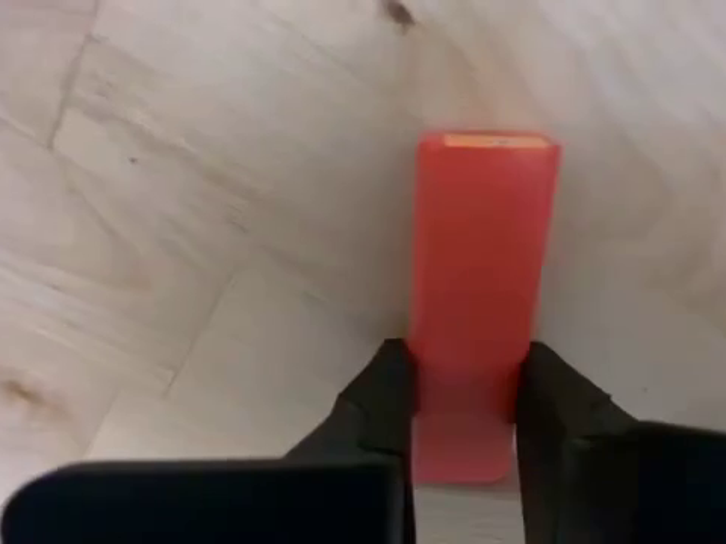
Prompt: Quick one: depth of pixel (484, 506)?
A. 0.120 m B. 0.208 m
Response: A

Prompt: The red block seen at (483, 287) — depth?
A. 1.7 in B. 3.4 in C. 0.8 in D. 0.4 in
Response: B

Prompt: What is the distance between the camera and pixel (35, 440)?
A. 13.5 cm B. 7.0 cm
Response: A

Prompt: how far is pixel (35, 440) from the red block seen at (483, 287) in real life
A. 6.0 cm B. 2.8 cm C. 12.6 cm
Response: C

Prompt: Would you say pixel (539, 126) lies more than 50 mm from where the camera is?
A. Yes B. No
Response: A

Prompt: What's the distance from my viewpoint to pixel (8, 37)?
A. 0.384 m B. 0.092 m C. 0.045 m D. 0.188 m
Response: B

